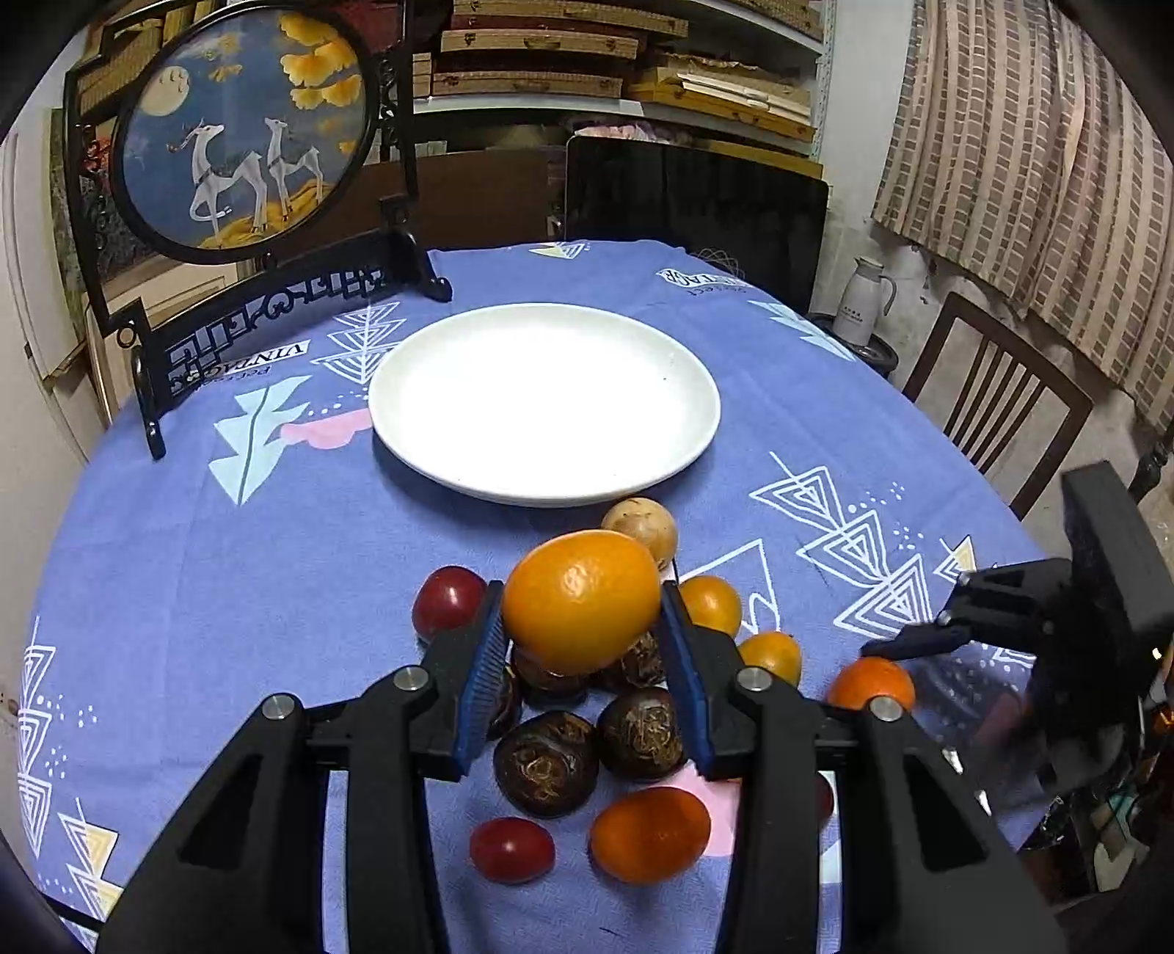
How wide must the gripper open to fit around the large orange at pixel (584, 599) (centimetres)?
Roughly 3.8 centimetres.
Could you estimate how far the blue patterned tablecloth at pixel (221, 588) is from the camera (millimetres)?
Roughly 205 millimetres.
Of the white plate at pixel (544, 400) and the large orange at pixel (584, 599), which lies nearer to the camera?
The large orange.
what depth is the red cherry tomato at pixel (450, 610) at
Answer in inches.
Roughly 7.3 inches.
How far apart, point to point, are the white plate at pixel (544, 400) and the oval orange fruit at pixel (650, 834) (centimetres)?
Roughly 29.8 centimetres.
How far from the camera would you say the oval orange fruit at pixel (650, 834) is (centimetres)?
Roughly 11.7 centimetres.
